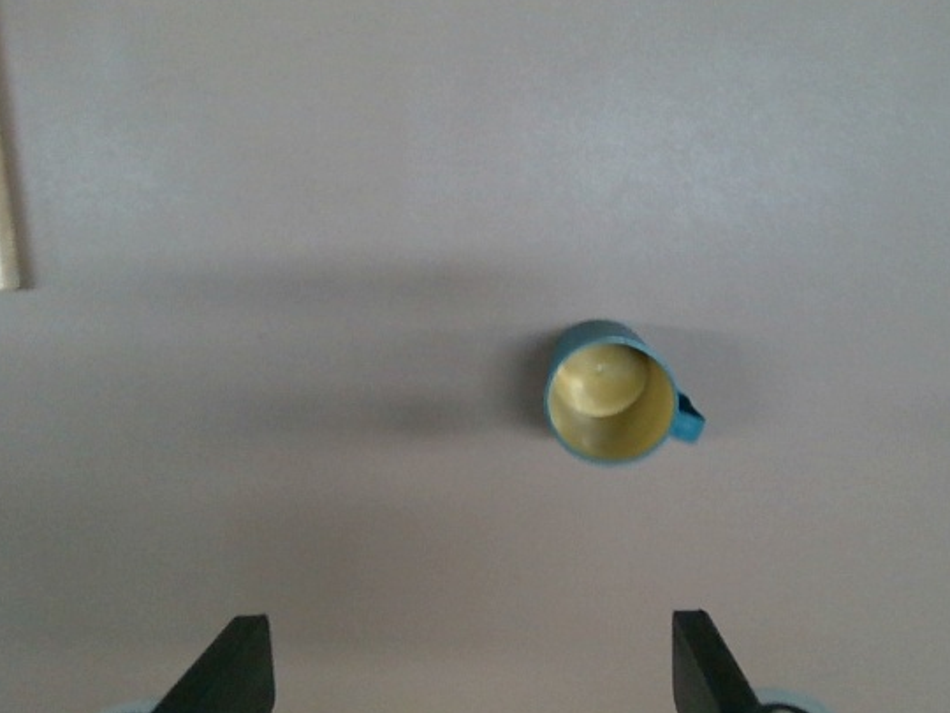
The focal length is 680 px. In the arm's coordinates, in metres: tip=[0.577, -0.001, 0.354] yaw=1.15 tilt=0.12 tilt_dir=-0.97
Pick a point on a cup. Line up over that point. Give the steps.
Cup: pixel (614, 402)
Where the gripper would land: (530, 350)
Error right in the picture ≈ 0.063 m
Error up in the picture ≈ -0.038 m
Picture right, in the arm's axes = (cos(yaw), sin(yaw)) = (cos(1.15), sin(1.15)) = (0.408, 0.913)
Picture up, in the arm's axes = (-sin(yaw), cos(yaw)) = (-0.913, 0.408)
Move = error right * picture right + error up * picture up = 0.063 * (0.408, 0.913) + (-0.038) * (-0.913, 0.408) = (0.060, 0.042) m
Goal = tip + move = (0.577, -0.001) + (0.060, 0.042) = (0.637, 0.041) m
Length of the move = sqrt(0.060^2 + 0.042^2) = 0.073 m
Lined up to begin with (within 0.02 m)? 0.073 >= 0.02, so no
